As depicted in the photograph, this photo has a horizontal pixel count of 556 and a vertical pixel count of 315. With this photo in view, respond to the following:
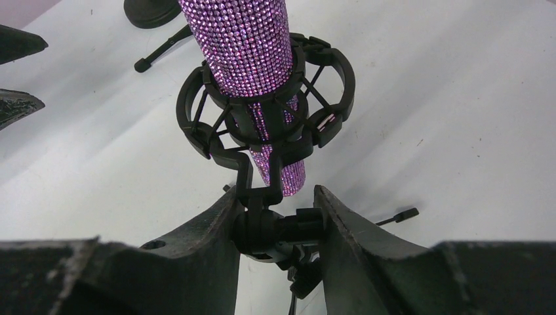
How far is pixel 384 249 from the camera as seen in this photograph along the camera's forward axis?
66 mm

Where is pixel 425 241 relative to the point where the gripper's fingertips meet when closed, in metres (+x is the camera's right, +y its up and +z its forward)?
(0.139, -0.062, 0.117)

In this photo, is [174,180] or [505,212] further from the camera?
[174,180]

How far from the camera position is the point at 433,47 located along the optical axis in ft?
1.11

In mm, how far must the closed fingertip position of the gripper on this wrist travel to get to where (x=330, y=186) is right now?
163

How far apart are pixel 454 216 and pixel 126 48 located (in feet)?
1.64

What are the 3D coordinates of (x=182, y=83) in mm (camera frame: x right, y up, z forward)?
(-137, 106, 395)

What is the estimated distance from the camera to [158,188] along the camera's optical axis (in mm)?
343

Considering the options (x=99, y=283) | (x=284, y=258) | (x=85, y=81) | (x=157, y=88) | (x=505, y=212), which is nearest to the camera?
(x=99, y=283)

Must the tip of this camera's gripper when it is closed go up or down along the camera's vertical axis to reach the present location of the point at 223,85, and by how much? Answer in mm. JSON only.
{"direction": "up", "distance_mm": 53}

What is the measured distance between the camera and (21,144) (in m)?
0.41

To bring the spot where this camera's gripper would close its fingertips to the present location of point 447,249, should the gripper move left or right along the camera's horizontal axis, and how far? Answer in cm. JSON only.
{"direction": "right", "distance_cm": 2.1}

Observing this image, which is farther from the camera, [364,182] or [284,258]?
[364,182]

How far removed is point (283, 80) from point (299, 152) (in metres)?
0.04

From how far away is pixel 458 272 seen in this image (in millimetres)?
33

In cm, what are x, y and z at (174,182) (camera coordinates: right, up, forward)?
(-12.9, -2.8, 34.2)

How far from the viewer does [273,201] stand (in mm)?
121

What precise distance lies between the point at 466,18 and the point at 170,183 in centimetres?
41.6

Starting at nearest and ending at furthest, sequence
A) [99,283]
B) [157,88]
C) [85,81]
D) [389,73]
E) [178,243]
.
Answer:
[99,283], [178,243], [389,73], [157,88], [85,81]

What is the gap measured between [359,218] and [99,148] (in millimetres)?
398

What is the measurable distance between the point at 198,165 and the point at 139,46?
24.1cm

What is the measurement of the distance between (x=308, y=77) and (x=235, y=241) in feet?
0.95

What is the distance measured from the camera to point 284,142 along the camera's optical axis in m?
0.16

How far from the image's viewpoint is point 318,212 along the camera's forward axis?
0.12m

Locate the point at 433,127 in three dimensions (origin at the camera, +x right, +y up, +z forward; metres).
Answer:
(0.165, 0.034, 0.304)

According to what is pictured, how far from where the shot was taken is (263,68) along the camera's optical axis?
0.13 meters

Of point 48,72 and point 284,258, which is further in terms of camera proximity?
point 48,72
